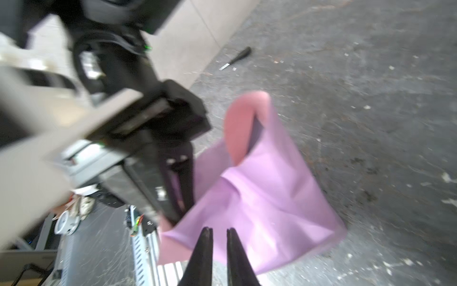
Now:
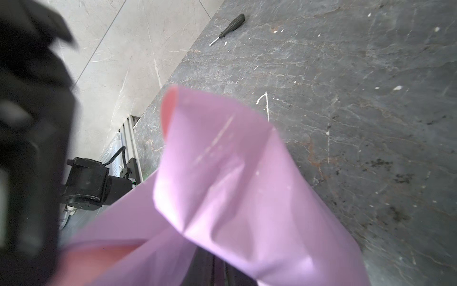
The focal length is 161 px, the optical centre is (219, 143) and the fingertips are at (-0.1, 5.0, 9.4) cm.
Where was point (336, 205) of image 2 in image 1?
[327, 193]
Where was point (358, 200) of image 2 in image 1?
[342, 188]
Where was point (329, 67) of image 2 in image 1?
[318, 91]
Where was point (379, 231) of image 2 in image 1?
[357, 209]
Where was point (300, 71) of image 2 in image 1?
[296, 93]
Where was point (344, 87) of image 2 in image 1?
[330, 106]
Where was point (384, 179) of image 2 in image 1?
[359, 172]
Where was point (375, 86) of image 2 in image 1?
[352, 106]
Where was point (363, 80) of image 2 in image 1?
[343, 101]
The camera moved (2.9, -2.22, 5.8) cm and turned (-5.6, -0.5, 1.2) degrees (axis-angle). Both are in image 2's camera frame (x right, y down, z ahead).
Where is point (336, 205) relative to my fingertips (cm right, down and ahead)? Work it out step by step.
In image 1: (327, 193)
Lens distortion: small
With the camera's turn undone = (327, 193) rotated by (5.6, 0.5, -1.2) degrees = (327, 174)
Shift in y = 174 - 205 = -31 px
Pixels from centre = 174 - 143 = 31 px
Depth = (focal length * move down - pixels from centre * move ahead) / shift = (161 * (-2.22) - 31 * 5.8) / (-31) = (-357.42 - 179.8) / (-31) = -537.22 / (-31) = 17.3 cm
Right of the camera: about 12.8 cm
Down from the camera: about 6.2 cm
From the fingertips = (right, down, depth) - fingertips = (12.8, 6.2, 17.3) - (-0.1, 5.0, 9.4) = (12.9, 1.2, 7.9) cm
Between the fingers? no
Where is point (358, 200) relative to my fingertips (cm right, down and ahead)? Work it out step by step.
In image 1: (342, 188)
Lens distortion: small
With the camera's turn undone = (342, 188) rotated by (5.6, 0.5, -1.2) degrees = (342, 169)
Shift in y = 169 - 200 = -31 px
Pixels from centre = 169 - 143 = 26 px
Depth = (focal length * move down - pixels from centre * move ahead) / shift = (161 * (-2.22) - 26 * 5.8) / (-31) = (-357.42 - 150.8) / (-31) = -508.22 / (-31) = 16.4 cm
Right of the camera: about 14.3 cm
Down from the camera: about 5.4 cm
From the fingertips = (right, down, depth) - fingertips = (14.3, 5.4, 16.4) - (-0.1, 5.0, 9.4) = (14.4, 0.4, 7.0) cm
Between the fingers? no
